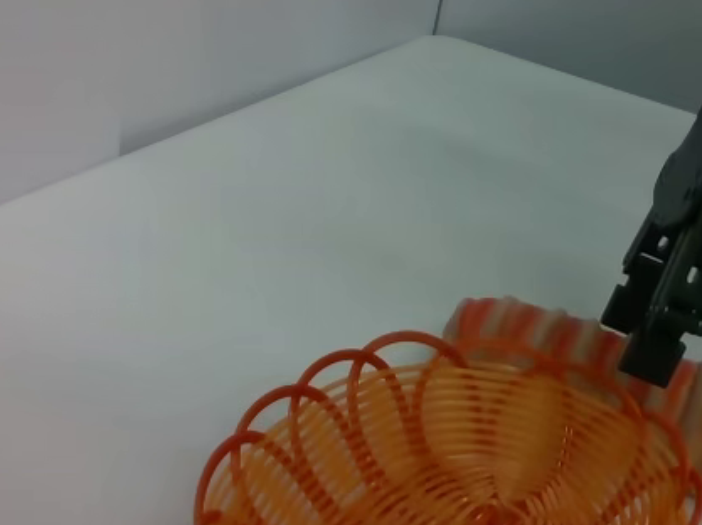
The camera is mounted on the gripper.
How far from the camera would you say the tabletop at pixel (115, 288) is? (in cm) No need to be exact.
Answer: About 44cm.
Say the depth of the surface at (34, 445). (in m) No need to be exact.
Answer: Its depth is about 0.35m.
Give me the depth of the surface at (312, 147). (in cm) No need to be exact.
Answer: Estimated at 60cm.
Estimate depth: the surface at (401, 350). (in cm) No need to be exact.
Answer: 42cm.
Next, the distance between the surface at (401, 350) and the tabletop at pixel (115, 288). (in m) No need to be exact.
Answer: ~0.12m
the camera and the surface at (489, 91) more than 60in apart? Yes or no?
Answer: no
